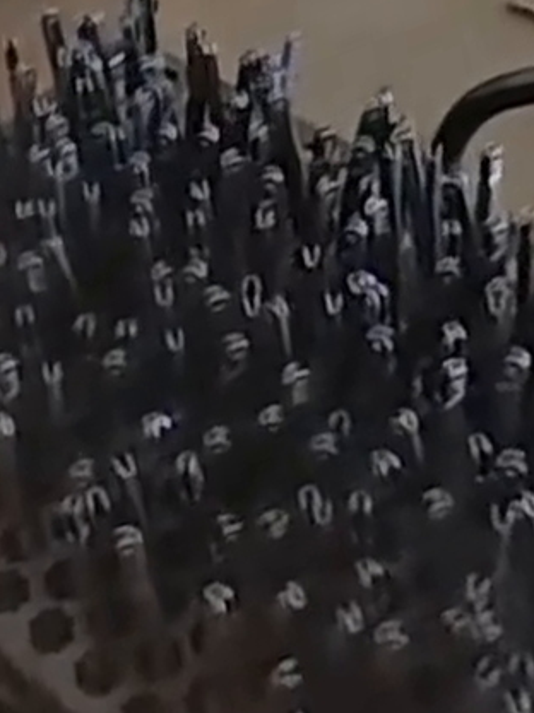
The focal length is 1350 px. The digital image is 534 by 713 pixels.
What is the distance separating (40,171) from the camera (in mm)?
269

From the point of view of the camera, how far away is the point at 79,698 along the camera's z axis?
0.250 m

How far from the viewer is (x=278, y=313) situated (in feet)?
0.811

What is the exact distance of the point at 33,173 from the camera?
0.884ft

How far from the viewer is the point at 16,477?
273 mm

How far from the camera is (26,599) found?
26.0 cm

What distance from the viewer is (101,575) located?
263 mm

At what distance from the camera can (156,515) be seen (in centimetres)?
27.0

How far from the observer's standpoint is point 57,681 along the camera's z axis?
0.825 ft
